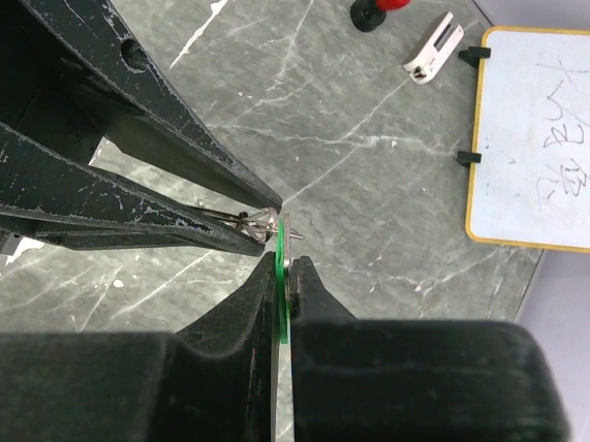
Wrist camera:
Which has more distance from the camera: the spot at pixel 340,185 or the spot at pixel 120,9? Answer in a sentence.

From the camera's viewpoint, the farther of the spot at pixel 120,9 and the spot at pixel 340,185 is the spot at pixel 340,185.

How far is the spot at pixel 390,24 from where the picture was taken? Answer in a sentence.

From the lens, the spot at pixel 390,24 is about 51.4 centimeters away.

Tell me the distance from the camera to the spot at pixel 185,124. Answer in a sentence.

Relative to the camera, the spot at pixel 185,124 sits at a depth of 13.0 centimeters.

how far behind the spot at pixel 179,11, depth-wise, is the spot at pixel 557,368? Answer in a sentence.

With the spot at pixel 179,11 set to zero depth, the spot at pixel 557,368 sits at 18.8 centimeters.

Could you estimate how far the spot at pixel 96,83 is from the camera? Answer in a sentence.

The camera's distance to the spot at pixel 96,83 comes out to 11.0 centimeters.

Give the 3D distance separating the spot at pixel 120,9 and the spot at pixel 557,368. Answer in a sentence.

The 3D distance between the spot at pixel 120,9 and the spot at pixel 557,368 comes to 72.5 centimeters.

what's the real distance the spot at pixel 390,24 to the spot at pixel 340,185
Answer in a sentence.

A straight line from the spot at pixel 390,24 to the spot at pixel 340,185 would be 22.4 centimeters long.

